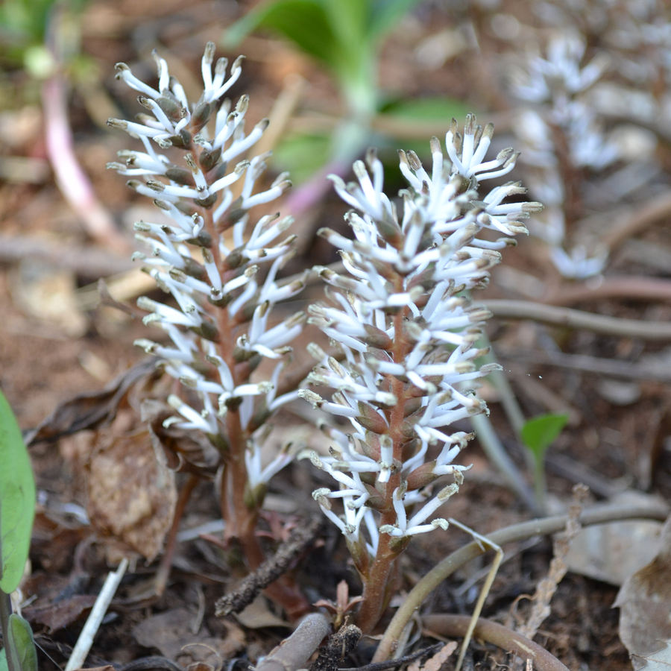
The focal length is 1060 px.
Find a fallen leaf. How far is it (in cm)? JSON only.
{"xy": [131, 490], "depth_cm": 20.5}
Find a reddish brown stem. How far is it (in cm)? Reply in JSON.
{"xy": [388, 517], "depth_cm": 17.6}
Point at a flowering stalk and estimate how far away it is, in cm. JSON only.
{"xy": [215, 279], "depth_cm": 18.0}
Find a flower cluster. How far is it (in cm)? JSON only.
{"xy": [408, 342], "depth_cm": 16.5}
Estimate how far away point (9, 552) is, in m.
0.176
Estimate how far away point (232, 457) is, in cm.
19.2
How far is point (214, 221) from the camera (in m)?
0.182
